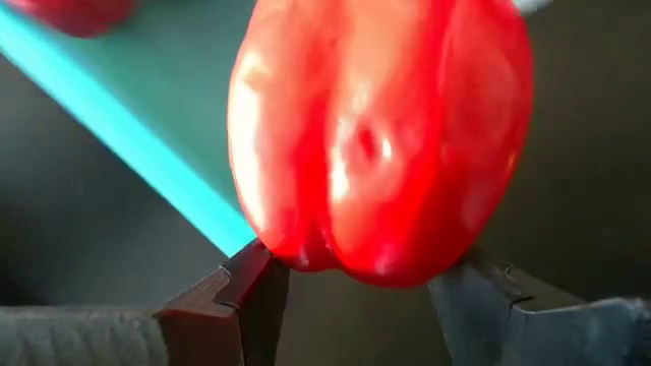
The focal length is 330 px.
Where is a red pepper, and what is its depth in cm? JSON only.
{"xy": [382, 84], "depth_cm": 6.7}
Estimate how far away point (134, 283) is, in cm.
23.1
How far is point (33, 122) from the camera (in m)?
0.23
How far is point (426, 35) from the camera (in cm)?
6.5
